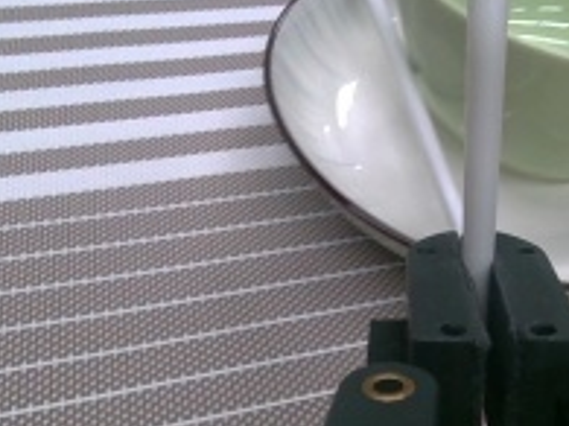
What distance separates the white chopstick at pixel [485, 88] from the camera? 8.7 cm
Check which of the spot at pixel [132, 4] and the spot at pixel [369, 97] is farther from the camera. the spot at pixel [132, 4]
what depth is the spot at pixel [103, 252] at 20.8 cm
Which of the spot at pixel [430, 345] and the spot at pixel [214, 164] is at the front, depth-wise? the spot at pixel [430, 345]
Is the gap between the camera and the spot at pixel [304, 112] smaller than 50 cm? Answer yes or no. yes
